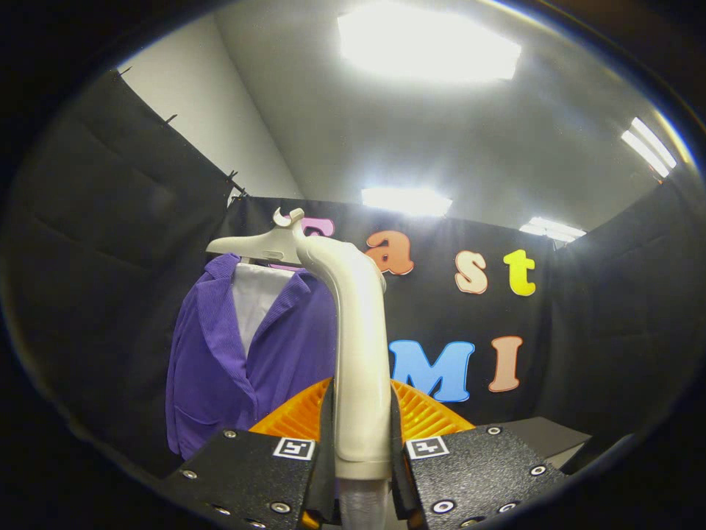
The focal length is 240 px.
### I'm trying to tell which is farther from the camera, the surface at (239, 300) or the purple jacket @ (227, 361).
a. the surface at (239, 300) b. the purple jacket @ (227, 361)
a

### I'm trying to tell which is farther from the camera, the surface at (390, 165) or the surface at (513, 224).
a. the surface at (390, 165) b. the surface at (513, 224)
b

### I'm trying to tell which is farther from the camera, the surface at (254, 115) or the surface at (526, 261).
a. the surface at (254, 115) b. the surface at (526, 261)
a

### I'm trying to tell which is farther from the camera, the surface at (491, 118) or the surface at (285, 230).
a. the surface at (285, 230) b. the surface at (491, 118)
b

